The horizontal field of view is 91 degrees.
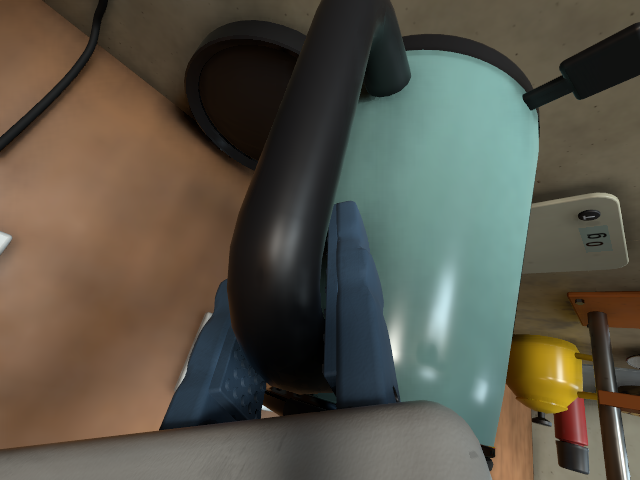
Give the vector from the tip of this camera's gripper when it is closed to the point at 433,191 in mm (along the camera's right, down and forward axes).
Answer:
(44, -16, 3)

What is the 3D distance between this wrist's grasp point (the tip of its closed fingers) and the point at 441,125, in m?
0.07

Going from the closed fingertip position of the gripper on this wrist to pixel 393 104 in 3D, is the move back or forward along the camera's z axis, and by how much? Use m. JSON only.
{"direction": "forward", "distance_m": 0.023}

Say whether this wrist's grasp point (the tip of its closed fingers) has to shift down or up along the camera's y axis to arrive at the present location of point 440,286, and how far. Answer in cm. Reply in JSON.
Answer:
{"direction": "down", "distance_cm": 2.5}

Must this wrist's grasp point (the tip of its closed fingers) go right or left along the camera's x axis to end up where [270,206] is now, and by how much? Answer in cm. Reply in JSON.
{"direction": "left", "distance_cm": 1.8}

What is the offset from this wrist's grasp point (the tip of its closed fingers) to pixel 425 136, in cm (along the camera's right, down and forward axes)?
(4.3, -4.3, 1.3)

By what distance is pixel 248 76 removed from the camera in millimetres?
282

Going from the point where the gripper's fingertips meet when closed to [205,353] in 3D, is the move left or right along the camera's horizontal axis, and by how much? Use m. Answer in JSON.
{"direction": "left", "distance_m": 0.037}

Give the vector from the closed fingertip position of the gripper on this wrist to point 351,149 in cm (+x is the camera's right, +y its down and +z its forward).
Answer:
(1.0, -4.0, 2.4)

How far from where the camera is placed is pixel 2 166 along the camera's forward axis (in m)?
0.25

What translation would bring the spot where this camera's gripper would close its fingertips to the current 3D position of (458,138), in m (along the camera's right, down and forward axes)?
(0.059, -0.042, 0.012)

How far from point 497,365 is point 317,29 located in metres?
0.14

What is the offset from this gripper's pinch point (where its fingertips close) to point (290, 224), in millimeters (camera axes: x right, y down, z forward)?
(-13, 2, -63)

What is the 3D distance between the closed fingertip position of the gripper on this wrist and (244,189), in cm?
30.6

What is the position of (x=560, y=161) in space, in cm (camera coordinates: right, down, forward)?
(22.8, -7.4, 30.0)

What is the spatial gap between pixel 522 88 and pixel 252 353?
195 mm

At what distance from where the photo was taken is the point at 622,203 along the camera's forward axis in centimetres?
32.7

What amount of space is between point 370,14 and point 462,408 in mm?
144

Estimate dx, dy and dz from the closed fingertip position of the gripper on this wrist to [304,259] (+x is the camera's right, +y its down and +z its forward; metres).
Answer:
(-0.010, 0.010, -0.063)

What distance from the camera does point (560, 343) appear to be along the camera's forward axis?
0.73m
